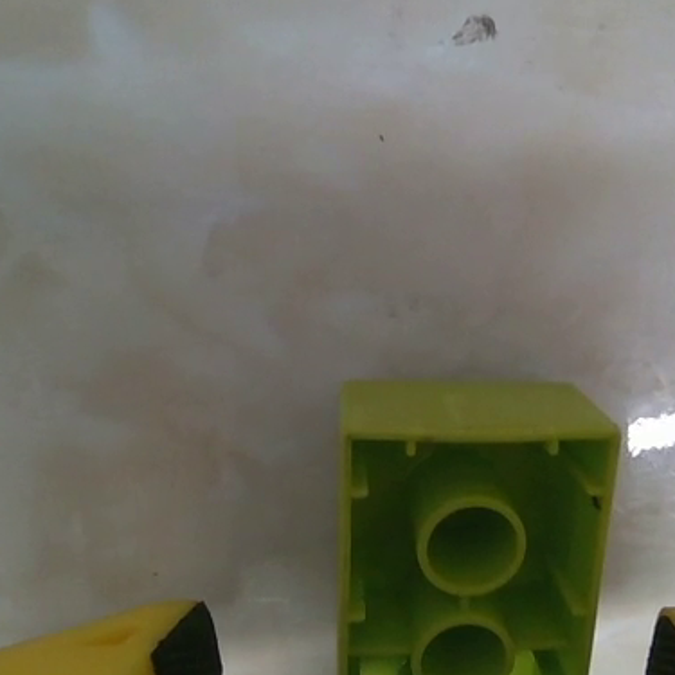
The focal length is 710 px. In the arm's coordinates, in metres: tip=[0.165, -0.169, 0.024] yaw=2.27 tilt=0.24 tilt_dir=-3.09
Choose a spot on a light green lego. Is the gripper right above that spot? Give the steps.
Light green lego: pixel (476, 573)
Spot straight below the gripper: (431, 638)
Offset right in the picture ≈ 0.006 m
Offset up in the picture ≈ 0.010 m
Picture right, in the arm's axes = (cos(yaw), sin(yaw)) = (cos(2.27), sin(2.27)) = (-0.644, 0.765)
Picture up, in the arm's axes = (-sin(yaw), cos(yaw)) = (-0.765, -0.644)
Move = offset right * picture right + offset up * picture up = 0.006 * (-0.644, 0.765) + 0.010 * (-0.765, -0.644) = (-0.012, -0.002) m
New position = tip + move = (0.165, -0.169) + (-0.012, -0.002) = (0.153, -0.171) m
Distance to move = sqrt((-0.012)^2 + (-0.002)^2) = 0.012 m
Lined up (within 0.02 m)? 0.012 < 0.02, so yes
